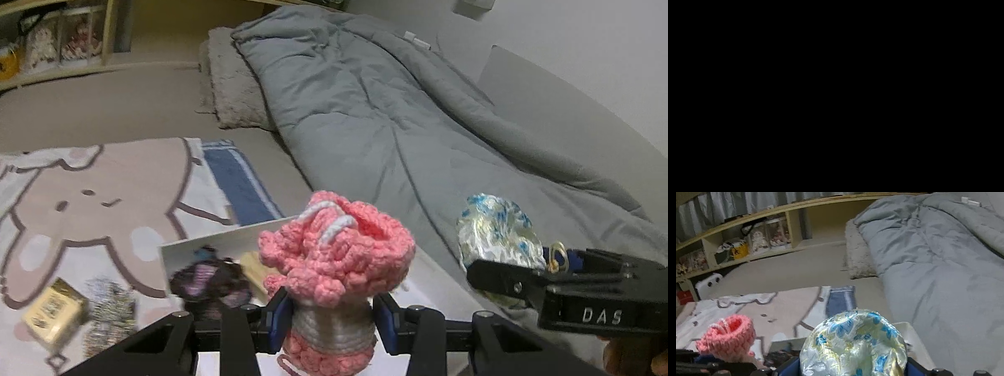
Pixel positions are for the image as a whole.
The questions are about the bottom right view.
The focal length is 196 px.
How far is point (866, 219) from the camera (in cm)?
74.7
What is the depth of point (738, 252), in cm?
117.2
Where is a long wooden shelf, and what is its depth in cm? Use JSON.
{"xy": [795, 229], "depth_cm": 114.9}
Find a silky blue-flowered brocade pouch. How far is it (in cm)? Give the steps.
Position in the image: (851, 361)
Endpoints: (800, 371), (907, 353)
Apparent size = √((907 - 800)² + (371 - 353)²) = 109 px
Real size ≈ 7.2 cm
Depth = focal length · real size / apparent size = 196 · 7.2 / 109 = 12.9 cm
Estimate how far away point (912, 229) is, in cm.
65.7
